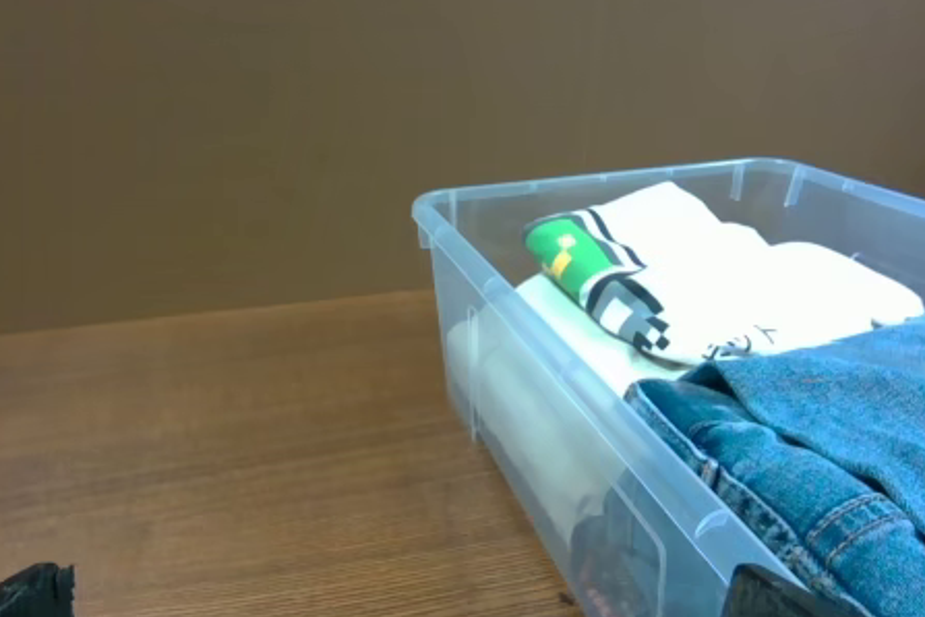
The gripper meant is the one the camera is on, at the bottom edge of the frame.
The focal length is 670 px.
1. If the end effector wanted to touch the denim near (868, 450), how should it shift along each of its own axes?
Right: 5.7 inches, then down: 1.8 inches, then forward: 4.1 inches
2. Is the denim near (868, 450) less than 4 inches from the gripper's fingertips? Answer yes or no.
No
